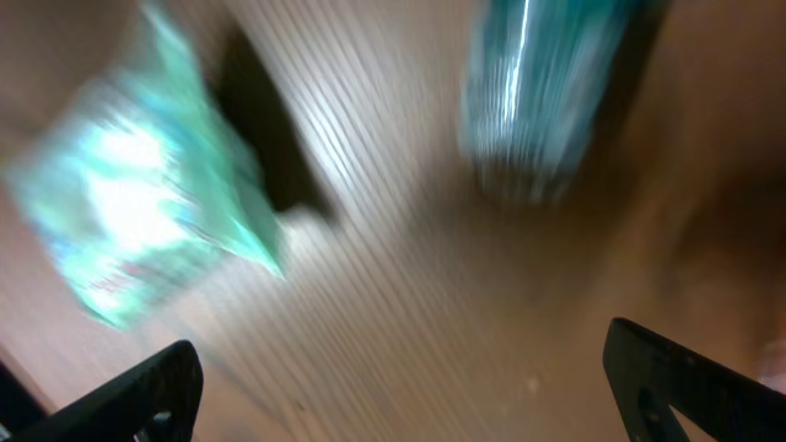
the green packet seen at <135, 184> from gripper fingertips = 9.6cm.
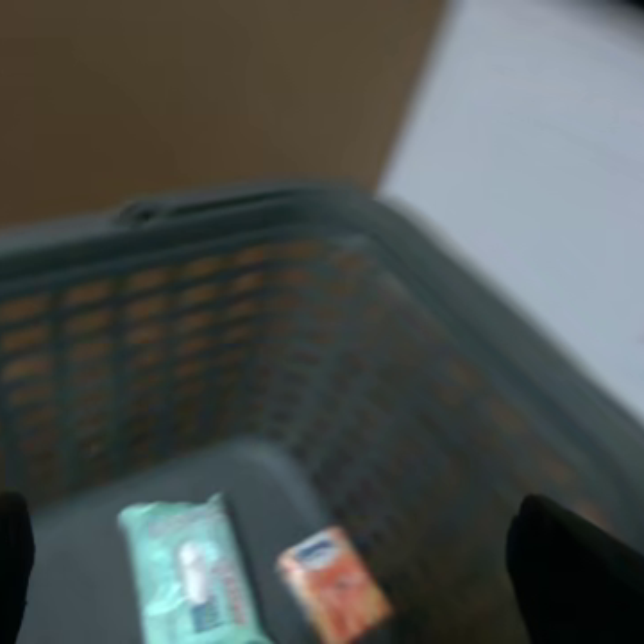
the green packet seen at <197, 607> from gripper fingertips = 34.6cm.
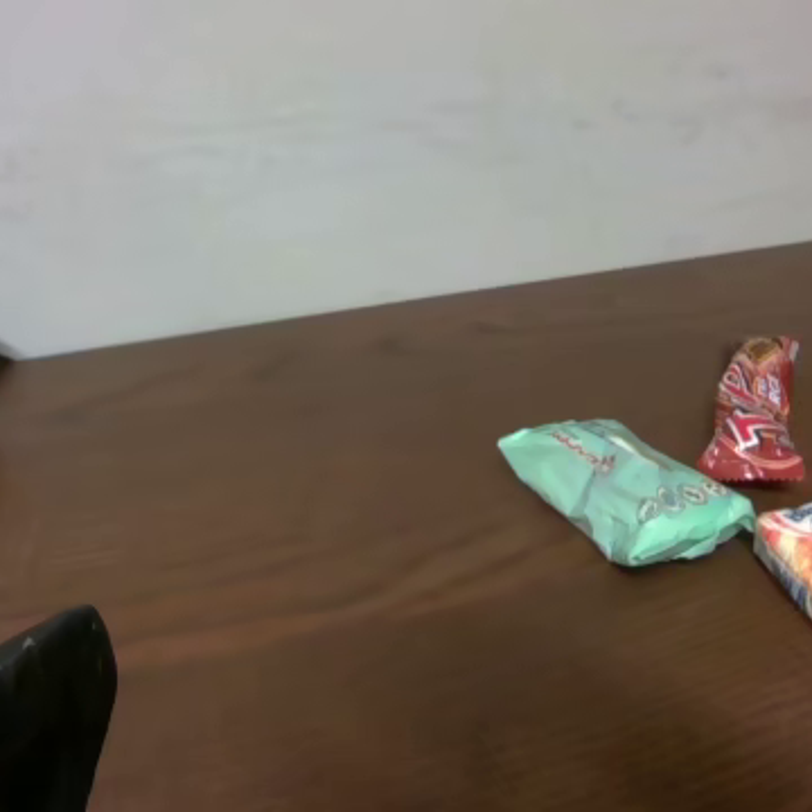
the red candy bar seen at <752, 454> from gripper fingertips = 31.1cm.
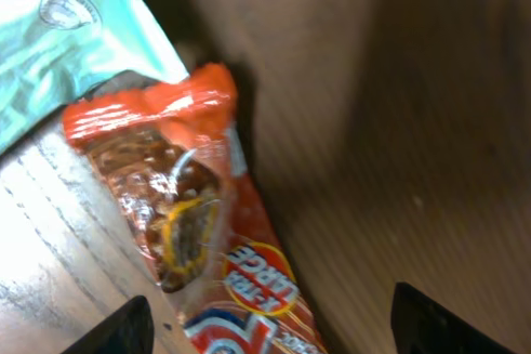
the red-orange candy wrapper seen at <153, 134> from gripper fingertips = 5.9cm.
